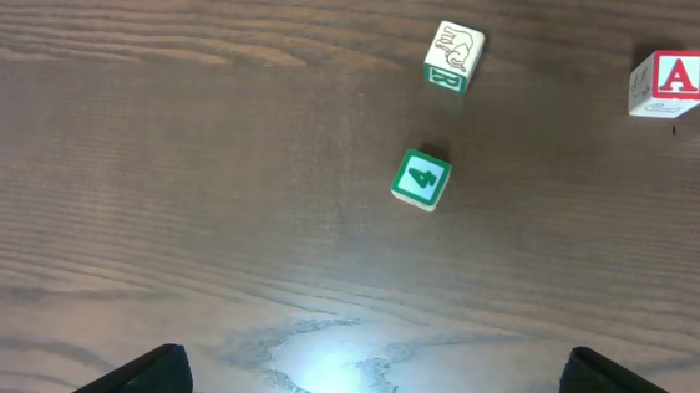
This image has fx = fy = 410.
Operator: In OpenGL-style texture coordinates with v = 0 at the bottom of the image, which has the smaller v, the green block at (x=445, y=78) or the green-marked cube at (x=422, y=175)?
1) the green-marked cube 2) the green block
Robot: 1)
Operator: When laying out callouts, which side of the green block at (x=445, y=78), left or right, is nearer the gripper?
1) left 2) right
Robot: 1)
Operator: Which direction would be a mistaken instruction for sliding from the red-marked cube at (x=669, y=78) over to the green-marked cube at (x=422, y=175) in this image, right or left?
1) left 2) right
Robot: 2)
Operator: Say someone nudges the red-marked cube at (x=669, y=78) straight away from the middle of the picture. Would it slide left or right?
1) left 2) right
Robot: 2)
